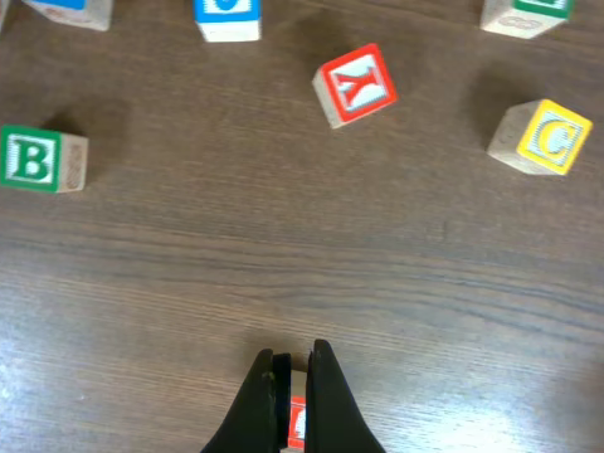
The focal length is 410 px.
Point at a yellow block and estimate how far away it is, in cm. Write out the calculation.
Pixel: (558, 130)
Endpoints: (540, 165), (568, 110)
Size in pixels = sqrt((568 - 540)**2 + (165 - 110)**2) = 62 px
Physical size ~ 3.0 cm
Distance = focal length * physical size / size in pixels = 410 * 3.0 / 62 = 19.8 cm
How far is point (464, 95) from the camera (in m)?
0.232
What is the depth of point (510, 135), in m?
0.219
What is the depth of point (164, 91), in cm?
22.8
